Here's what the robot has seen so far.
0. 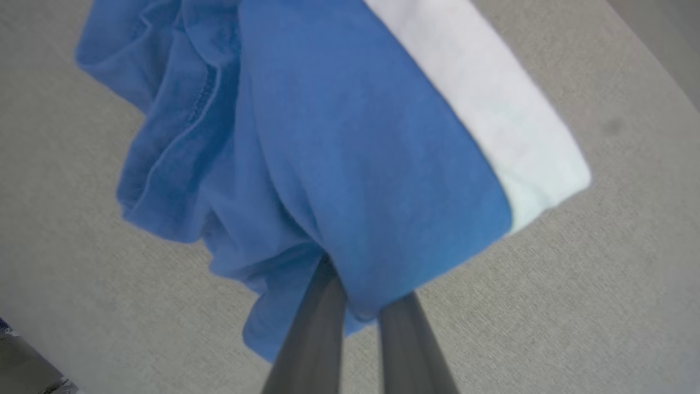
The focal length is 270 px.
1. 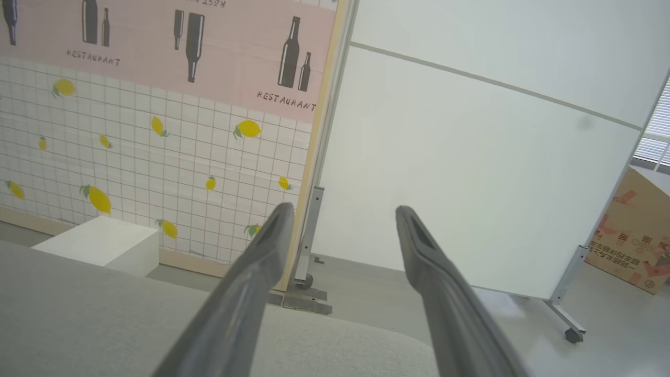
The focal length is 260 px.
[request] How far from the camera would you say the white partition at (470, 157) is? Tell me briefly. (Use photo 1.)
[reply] 98.1 cm.
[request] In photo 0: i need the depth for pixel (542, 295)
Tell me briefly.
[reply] About 17.8 cm from the camera.
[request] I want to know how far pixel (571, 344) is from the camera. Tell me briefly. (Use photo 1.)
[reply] Depth: 105.2 cm.
